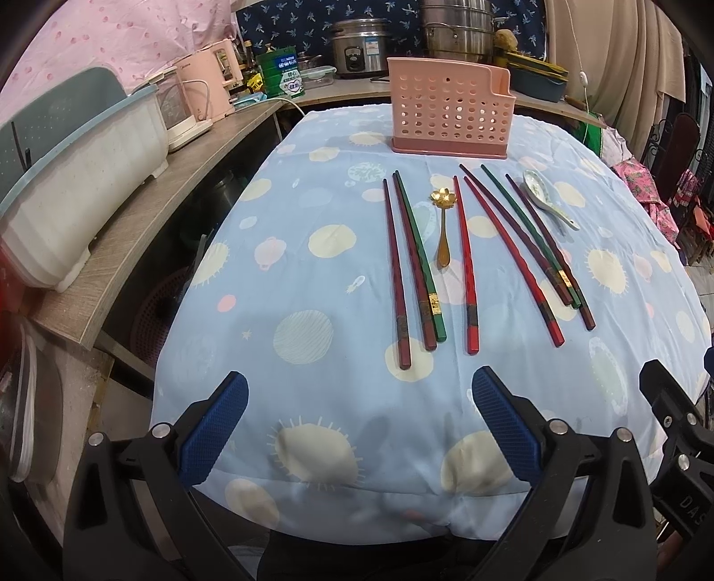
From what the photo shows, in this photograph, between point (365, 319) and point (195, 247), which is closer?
point (365, 319)

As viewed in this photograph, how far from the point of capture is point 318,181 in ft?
1.114

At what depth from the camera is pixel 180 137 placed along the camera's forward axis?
47.6 centimetres

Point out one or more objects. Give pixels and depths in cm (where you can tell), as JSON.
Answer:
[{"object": "gold spoon", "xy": [443, 224], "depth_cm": 26.6}, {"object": "bright red chopstick", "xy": [468, 268], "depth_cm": 22.3}, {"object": "ceramic spoon", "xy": [545, 202], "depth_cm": 26.1}, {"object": "counter", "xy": [625, 286]}, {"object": "pink perforated holder", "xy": [449, 107], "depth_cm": 30.2}]

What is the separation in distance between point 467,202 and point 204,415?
308 mm

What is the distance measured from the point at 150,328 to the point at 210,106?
61.6 centimetres

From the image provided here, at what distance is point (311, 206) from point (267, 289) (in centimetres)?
12.2

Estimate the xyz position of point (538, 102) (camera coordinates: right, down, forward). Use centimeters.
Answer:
(57.0, -59.0, 57.2)

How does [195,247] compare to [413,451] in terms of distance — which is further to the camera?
[195,247]

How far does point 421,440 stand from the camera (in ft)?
0.488

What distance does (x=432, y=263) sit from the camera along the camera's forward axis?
23.5 centimetres

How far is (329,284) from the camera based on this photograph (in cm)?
23.2

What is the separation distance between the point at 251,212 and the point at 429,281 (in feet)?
0.769

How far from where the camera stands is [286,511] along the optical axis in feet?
0.425

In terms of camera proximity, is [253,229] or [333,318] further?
[253,229]

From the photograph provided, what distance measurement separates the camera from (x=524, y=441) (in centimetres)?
6.4

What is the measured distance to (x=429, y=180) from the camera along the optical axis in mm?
317

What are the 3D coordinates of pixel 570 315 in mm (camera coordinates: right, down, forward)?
(184, 22, 185)
